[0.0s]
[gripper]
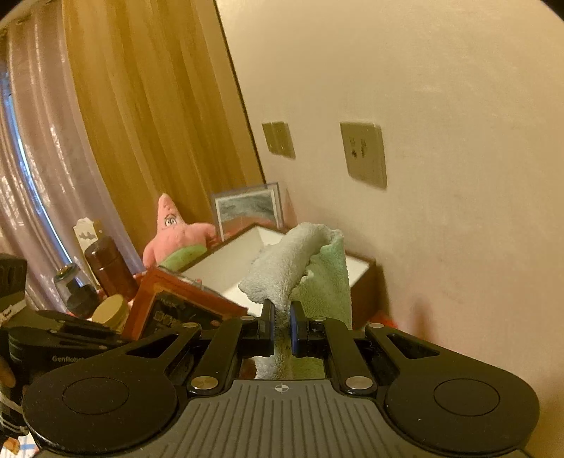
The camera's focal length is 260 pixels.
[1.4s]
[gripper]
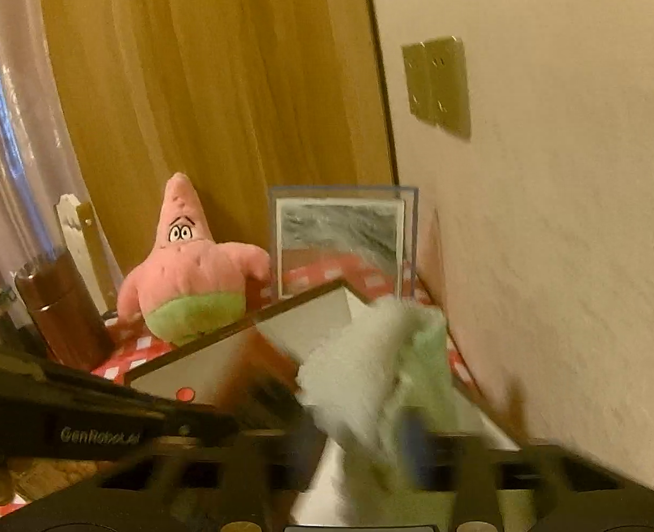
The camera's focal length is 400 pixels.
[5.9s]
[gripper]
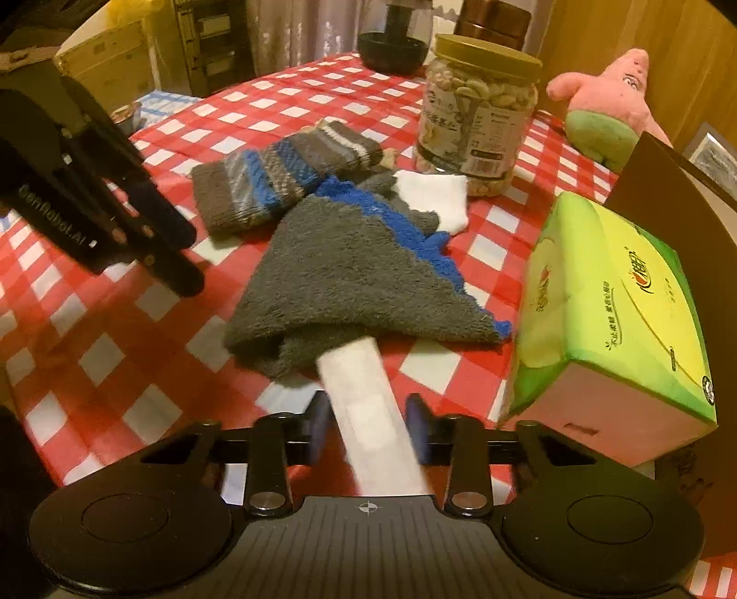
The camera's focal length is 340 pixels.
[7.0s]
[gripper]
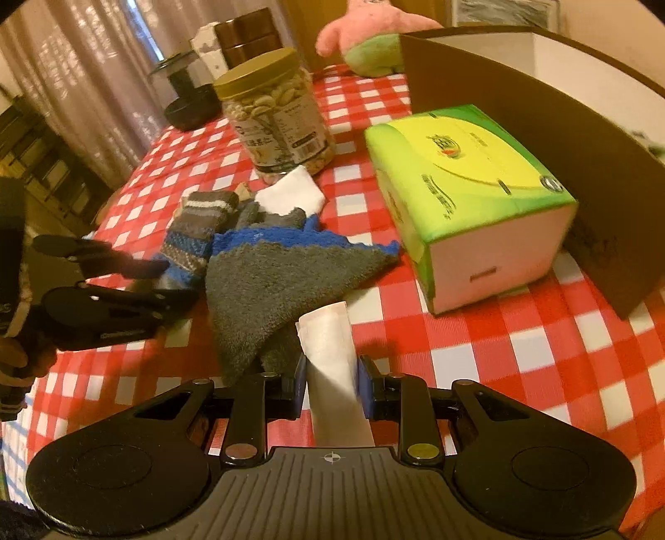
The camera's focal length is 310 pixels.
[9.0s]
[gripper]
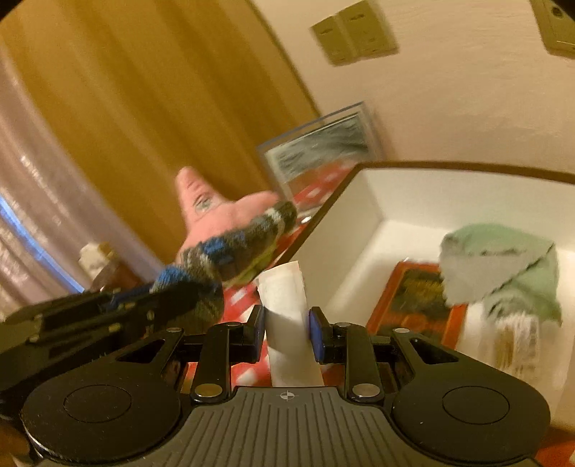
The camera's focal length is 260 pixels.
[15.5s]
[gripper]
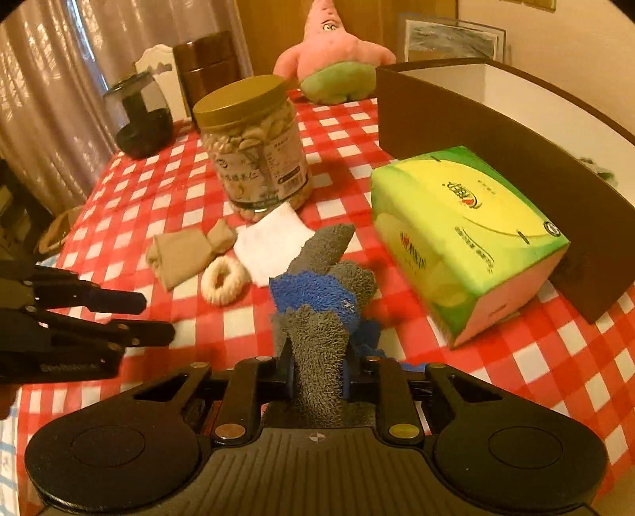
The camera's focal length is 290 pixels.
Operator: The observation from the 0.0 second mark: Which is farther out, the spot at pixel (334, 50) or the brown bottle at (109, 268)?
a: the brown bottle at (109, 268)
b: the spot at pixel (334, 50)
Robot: a
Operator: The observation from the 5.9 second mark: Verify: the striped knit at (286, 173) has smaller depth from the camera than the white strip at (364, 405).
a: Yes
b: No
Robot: b
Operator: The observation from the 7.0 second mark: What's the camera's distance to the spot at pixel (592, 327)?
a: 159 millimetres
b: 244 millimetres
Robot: a
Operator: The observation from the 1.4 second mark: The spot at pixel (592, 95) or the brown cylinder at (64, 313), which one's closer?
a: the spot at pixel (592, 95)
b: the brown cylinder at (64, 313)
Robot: a
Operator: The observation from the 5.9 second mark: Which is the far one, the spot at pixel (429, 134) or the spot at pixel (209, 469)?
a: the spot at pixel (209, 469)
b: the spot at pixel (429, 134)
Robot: b
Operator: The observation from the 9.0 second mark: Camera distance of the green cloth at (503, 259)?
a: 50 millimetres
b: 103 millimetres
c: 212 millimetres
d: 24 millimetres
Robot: c
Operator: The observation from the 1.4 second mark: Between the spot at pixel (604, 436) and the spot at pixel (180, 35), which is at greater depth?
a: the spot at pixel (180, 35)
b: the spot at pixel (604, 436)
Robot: a
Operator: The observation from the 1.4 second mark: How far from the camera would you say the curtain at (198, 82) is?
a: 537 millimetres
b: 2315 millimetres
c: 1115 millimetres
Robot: a
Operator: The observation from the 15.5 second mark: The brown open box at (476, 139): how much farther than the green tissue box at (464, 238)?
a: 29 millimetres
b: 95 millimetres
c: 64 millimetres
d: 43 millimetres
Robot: c
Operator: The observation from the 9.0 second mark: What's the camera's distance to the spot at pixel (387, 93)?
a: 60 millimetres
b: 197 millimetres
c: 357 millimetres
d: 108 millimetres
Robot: c
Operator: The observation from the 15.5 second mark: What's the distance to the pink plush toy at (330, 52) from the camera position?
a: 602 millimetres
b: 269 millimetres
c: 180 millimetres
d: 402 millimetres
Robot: d
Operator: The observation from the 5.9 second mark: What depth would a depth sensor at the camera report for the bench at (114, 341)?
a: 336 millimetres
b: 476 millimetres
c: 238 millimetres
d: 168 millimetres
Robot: d
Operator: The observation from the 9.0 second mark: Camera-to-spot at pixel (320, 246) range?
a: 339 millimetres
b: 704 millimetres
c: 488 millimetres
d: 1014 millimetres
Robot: a
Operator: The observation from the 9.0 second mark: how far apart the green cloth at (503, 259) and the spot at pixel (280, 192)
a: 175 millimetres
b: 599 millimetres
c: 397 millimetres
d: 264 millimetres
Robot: c
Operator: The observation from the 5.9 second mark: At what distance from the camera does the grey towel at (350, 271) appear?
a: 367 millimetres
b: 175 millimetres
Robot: b
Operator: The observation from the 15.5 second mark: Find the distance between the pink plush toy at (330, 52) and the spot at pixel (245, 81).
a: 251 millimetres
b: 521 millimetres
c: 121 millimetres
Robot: a
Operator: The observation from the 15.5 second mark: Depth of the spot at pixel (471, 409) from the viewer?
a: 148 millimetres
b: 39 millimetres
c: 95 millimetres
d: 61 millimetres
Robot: d
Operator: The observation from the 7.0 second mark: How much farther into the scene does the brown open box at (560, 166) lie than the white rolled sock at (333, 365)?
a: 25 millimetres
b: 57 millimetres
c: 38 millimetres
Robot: a
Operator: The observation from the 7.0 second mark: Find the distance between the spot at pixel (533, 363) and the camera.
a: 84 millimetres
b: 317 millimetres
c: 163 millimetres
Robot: c
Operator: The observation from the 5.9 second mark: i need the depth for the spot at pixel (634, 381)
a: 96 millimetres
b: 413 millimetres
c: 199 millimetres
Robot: a
